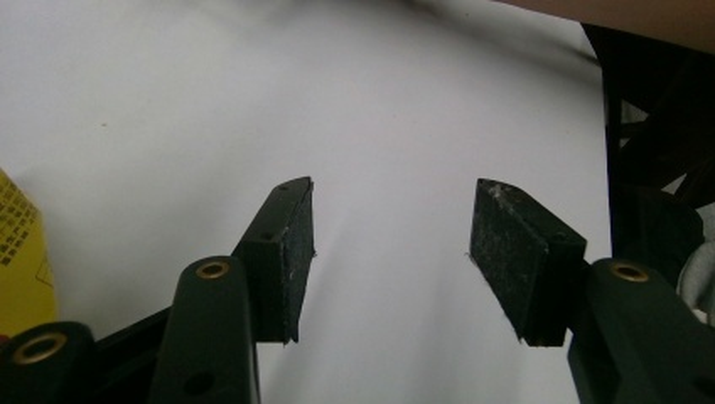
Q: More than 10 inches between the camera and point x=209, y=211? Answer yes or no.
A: no
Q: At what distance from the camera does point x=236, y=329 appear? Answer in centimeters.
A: about 5.6 centimeters
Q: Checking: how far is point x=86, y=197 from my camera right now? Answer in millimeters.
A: about 155 millimeters
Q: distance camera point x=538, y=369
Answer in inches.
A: about 6.8 inches
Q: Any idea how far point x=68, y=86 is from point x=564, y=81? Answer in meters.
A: about 0.329 meters
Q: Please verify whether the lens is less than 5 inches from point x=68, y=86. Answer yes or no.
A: no
